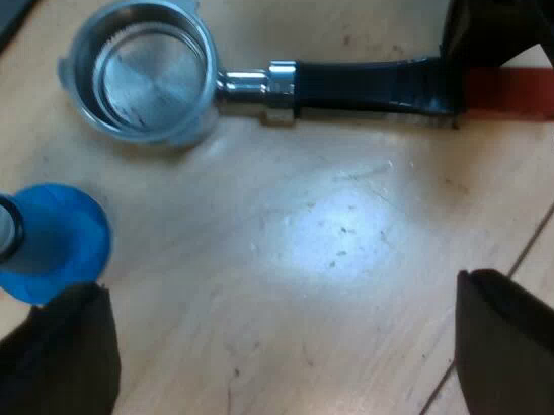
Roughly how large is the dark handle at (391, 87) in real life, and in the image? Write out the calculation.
True size ≈ 6.9 cm
Edge pixels: (295, 87), (461, 87)
Size in pixels = 461 - 295 = 166 px
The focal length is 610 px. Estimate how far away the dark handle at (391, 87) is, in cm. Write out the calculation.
Depth = focal length * true size / size in pixels = 610 * 6.9 / 166 = 25.4 cm
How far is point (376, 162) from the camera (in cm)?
27.7
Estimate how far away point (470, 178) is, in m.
0.277
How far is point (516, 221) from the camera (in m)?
0.275
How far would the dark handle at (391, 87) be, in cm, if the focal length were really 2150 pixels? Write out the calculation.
Depth = focal length * true size / size in pixels = 2150 * 6.9 / 166 = 89.4 cm
